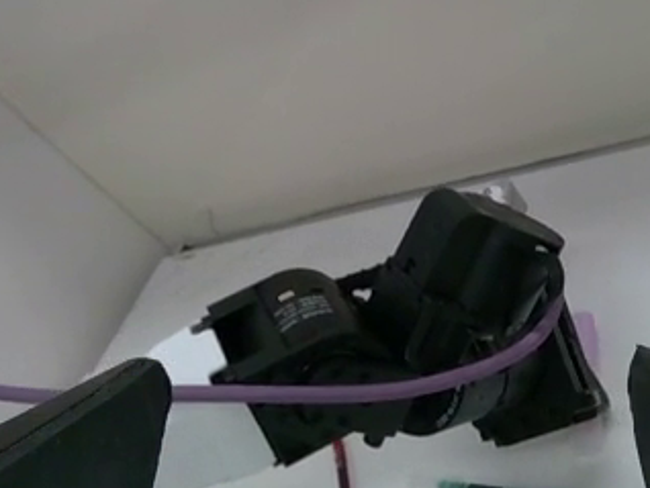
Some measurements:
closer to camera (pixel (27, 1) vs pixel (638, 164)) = pixel (638, 164)
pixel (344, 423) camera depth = 361 mm
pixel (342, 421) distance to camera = 361 mm
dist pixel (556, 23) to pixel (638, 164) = 144 mm
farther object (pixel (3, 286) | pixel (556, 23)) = pixel (3, 286)
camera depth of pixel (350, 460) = 656 mm
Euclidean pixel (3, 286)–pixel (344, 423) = 746 mm
